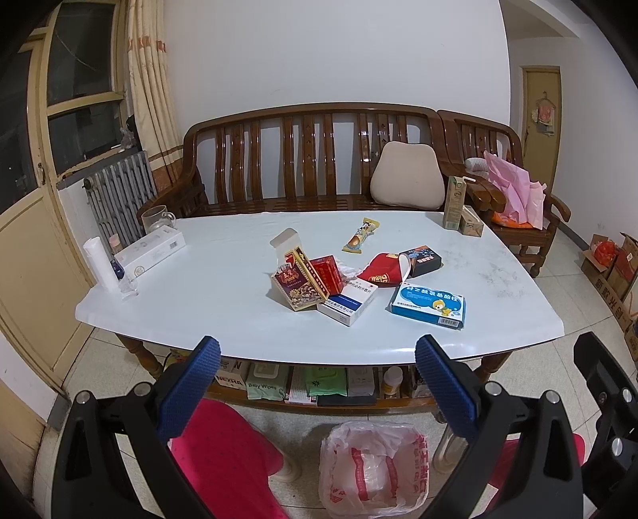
camera-to-spot at pixel x=126, y=265 distance: 44.8 centimetres.
distance from camera to the spot at pixel x=479, y=239: 51.4 centimetres.
estimated 3D distance, the spot at pixel x=134, y=134 to the spot at pixel x=413, y=190: 173.0 centimetres.
foreground pick, the spot at pixel x=309, y=199 vs the spot at pixel x=413, y=190: The spot at pixel x=413, y=190.
the spot at pixel x=424, y=438 depth value: 41.3 centimetres.
